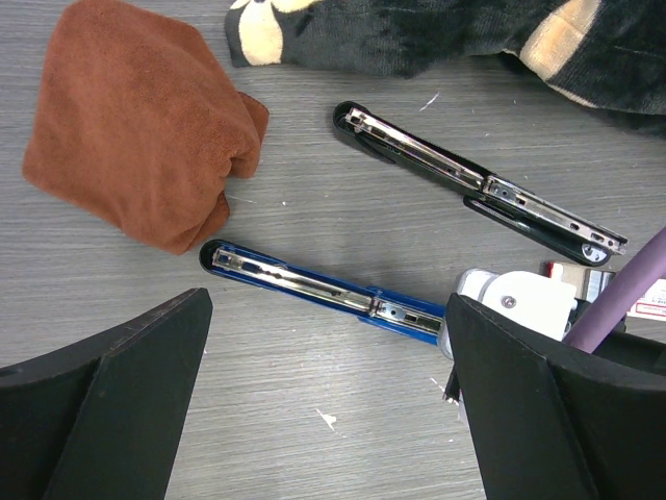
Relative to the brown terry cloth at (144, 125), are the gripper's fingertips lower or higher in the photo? lower
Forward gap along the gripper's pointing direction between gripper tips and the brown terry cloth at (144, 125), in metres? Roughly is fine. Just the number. 0.14
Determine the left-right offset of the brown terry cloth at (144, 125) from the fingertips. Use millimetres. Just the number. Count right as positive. -118
